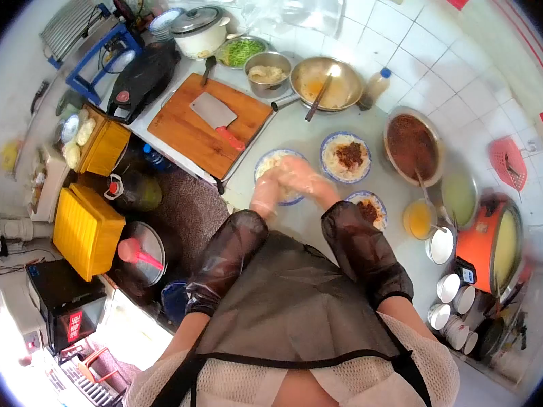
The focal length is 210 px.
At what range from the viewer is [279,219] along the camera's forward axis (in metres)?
0.629

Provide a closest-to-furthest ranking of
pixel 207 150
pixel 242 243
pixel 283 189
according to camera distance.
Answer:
pixel 242 243
pixel 283 189
pixel 207 150

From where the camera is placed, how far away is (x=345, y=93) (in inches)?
23.75

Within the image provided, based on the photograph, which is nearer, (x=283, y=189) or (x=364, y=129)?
(x=283, y=189)

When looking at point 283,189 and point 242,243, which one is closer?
point 242,243

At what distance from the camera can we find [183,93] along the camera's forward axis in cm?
65.8

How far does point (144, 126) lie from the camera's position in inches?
25.83

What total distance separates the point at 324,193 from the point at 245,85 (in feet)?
1.770

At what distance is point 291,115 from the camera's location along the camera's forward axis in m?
0.697

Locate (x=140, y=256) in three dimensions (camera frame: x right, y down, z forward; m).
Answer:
(-0.786, 0.312, 1.042)

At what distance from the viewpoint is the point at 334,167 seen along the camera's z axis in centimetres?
60.3

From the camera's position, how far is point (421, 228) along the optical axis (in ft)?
1.945

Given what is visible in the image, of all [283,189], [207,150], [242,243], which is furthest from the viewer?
[207,150]

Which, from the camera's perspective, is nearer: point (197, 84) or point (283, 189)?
point (283, 189)

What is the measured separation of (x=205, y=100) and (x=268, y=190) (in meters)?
1.217

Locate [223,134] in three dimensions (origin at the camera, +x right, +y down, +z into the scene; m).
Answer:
(-0.156, -0.223, 0.635)

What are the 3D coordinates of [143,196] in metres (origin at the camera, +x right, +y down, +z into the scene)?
(-0.847, -0.054, 1.193)

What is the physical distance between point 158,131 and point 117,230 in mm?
621

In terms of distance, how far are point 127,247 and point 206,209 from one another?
60.0 centimetres

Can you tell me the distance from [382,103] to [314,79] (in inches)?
10.39

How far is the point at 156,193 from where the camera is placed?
1.321 metres

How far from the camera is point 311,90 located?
2.081ft

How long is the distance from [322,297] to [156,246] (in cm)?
109.8
